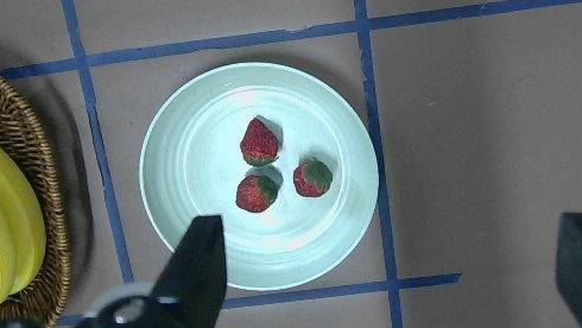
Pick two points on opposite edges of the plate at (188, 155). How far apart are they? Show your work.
Real size ≈ 20.0 cm
Opposite edges: (158, 112), (363, 237)
Apparent size = √((363 − 158)² + (237 − 112)²) = 240 px
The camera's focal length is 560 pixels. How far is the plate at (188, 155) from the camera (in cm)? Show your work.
Distance from the camera = focal length × real size / apparent size = 560 × 20.0 / 240 = 46.7 cm
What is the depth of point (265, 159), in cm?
45.7
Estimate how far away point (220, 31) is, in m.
0.462
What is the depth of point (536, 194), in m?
0.487
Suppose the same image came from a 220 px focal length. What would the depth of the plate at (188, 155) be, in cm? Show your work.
Distance from the camera = focal length × real size / apparent size = 220 × 20.0 / 240 = 18.3 cm
